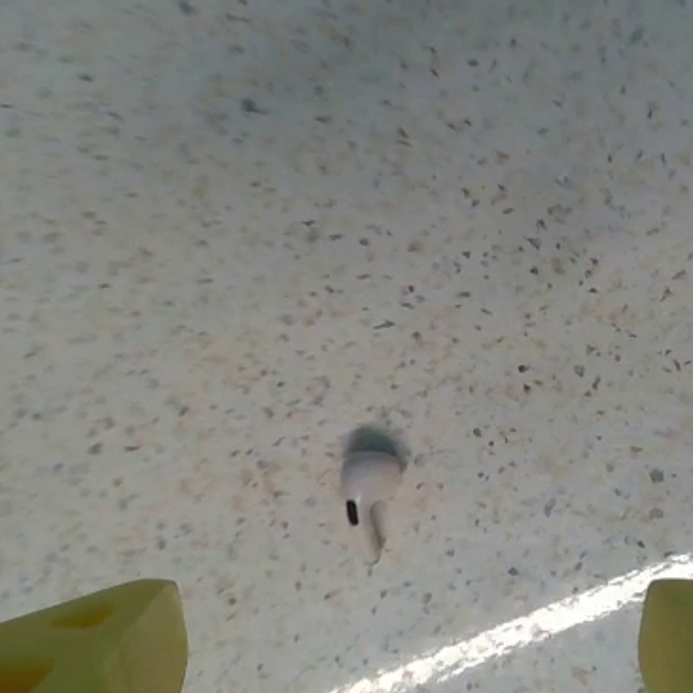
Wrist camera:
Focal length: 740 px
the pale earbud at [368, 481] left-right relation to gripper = left
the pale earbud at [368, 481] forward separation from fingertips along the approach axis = 9.2 cm
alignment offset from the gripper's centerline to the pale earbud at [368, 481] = 1.0 cm to the left, 4.8 cm down
